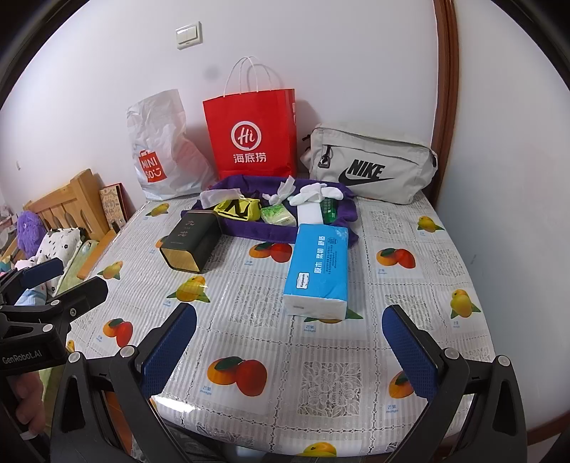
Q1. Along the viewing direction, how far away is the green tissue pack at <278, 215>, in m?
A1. I'd say 0.461 metres.

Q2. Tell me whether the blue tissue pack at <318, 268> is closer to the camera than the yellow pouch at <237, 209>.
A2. yes

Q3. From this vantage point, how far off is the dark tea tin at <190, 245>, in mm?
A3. Roughly 356 millimetres.

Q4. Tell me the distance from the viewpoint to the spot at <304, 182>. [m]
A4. Looks like 0.564 metres.

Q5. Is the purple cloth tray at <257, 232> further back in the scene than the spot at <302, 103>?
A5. no

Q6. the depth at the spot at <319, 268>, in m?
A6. Around 0.308 metres.

